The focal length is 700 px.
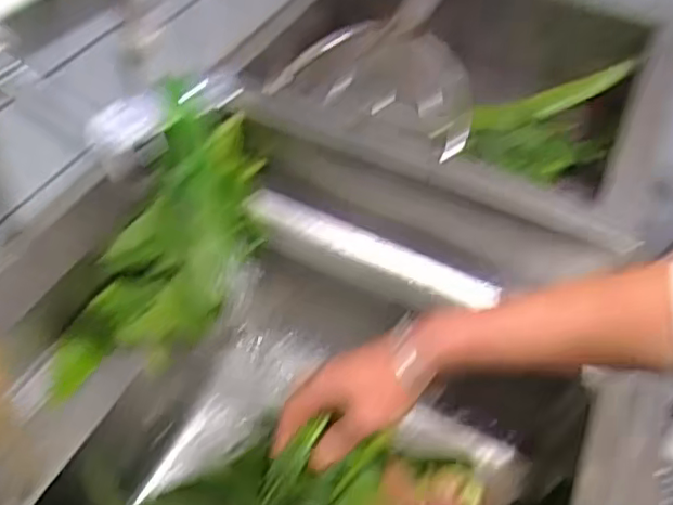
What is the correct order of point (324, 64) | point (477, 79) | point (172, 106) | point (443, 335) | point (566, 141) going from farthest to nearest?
1. point (477, 79)
2. point (566, 141)
3. point (324, 64)
4. point (443, 335)
5. point (172, 106)

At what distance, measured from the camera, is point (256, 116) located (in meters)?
0.796

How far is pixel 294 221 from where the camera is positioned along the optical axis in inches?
31.75

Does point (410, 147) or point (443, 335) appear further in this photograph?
point (410, 147)

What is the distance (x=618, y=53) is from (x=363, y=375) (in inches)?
43.07

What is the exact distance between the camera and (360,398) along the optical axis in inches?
19.37

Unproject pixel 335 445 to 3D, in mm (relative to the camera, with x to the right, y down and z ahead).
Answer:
(-1, 140, 505)

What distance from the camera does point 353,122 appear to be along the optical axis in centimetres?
78.4

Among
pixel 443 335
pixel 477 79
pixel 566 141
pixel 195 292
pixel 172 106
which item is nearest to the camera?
pixel 172 106

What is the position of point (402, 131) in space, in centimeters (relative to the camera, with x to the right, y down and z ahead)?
(7.0, -12.9, 74.9)

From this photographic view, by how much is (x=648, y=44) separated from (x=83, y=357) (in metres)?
1.141

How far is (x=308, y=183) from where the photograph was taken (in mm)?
835

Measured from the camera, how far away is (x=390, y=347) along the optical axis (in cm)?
48.5

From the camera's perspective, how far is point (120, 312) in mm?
712

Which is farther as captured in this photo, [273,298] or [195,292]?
[273,298]

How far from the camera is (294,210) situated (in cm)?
80.8

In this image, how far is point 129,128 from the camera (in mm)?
372

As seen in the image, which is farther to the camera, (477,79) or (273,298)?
(477,79)

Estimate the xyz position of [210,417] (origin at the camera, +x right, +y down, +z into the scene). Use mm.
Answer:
(-148, 194, 817)

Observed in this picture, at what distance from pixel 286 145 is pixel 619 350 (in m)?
0.469

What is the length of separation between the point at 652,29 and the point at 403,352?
45.21 inches

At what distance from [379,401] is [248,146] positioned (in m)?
0.431

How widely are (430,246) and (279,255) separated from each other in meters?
0.177
